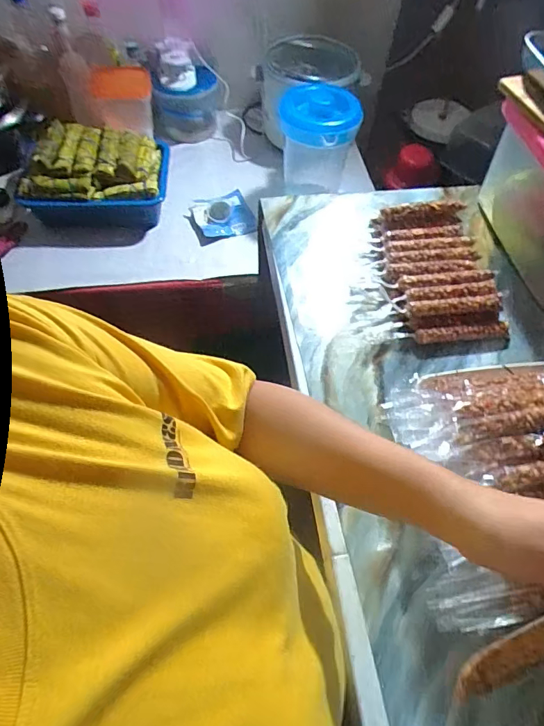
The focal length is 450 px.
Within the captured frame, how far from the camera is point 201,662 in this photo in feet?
0.729

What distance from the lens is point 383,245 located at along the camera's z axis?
0.701 m

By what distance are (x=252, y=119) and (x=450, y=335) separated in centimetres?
86.4

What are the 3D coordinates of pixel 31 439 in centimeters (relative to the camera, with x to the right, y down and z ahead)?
(-11.8, 3.7, 22.1)

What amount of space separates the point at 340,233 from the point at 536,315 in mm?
348

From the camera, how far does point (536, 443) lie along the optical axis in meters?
0.475

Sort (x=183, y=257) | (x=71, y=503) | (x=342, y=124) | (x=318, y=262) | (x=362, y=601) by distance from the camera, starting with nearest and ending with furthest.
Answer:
(x=71, y=503)
(x=362, y=601)
(x=318, y=262)
(x=342, y=124)
(x=183, y=257)

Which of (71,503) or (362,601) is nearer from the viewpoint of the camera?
(71,503)

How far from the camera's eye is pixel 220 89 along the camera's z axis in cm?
109.2

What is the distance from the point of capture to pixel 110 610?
20.4cm

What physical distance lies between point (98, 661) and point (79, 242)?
94.1 cm

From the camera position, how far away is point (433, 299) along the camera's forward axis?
644mm

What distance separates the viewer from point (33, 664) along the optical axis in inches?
6.94

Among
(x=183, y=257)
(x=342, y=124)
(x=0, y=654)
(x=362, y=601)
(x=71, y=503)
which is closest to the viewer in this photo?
(x=0, y=654)

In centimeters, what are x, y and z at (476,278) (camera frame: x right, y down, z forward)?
(30.8, -12.6, 66.5)

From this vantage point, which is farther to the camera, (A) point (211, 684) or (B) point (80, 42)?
(B) point (80, 42)

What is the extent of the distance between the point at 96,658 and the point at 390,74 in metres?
1.629

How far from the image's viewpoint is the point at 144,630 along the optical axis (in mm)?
209

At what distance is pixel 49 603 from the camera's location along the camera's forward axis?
0.190 meters

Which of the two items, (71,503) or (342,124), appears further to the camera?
(342,124)

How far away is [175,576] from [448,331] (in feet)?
1.751

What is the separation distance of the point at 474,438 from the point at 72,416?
41.8 cm

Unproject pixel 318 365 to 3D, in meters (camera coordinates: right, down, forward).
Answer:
(0.065, 0.003, 0.617)
